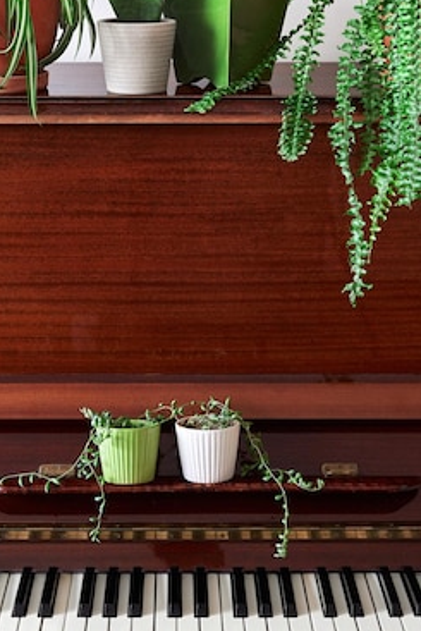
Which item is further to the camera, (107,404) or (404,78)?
(107,404)

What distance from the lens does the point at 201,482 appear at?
2.01 metres

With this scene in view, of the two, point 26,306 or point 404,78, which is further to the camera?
point 26,306

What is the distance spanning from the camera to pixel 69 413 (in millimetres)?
2040

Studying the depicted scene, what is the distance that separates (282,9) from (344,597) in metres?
0.95

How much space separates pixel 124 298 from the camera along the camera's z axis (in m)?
2.00

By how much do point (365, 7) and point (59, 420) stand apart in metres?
0.86

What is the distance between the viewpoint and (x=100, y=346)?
6.66 ft

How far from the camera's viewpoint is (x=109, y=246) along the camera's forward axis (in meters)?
1.98

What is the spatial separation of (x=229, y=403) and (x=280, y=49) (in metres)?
0.59

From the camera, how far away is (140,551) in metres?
2.01

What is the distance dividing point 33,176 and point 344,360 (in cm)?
61

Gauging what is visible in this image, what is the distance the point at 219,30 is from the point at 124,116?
0.20 meters

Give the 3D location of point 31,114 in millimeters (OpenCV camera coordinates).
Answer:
(-276, -310, 1840)

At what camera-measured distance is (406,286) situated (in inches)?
79.4

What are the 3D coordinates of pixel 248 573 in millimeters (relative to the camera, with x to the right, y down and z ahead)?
(63, 430, 2021)

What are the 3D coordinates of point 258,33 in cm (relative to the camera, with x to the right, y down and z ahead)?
(8, -44, 188)

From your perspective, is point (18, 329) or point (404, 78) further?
point (18, 329)

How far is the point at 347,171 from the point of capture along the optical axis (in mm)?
1753

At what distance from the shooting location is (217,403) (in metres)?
2.01

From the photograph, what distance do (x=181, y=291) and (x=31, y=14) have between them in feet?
1.67
